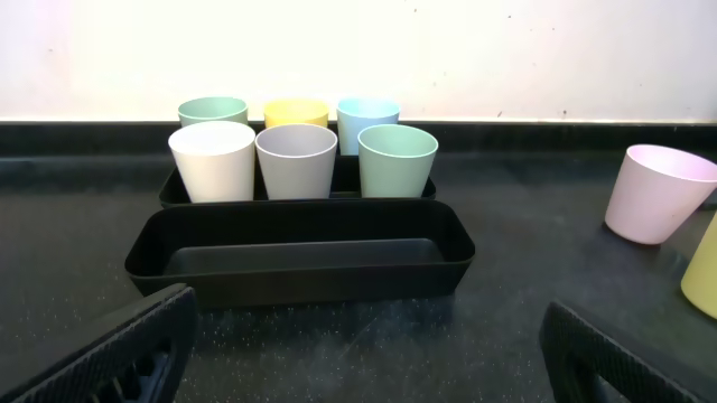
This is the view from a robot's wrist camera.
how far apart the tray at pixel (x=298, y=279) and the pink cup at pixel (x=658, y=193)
About 33.7 cm apart.
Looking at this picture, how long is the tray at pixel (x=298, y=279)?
Roughly 25.8 cm.
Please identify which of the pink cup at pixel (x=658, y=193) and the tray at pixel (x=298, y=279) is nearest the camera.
The tray is closer.
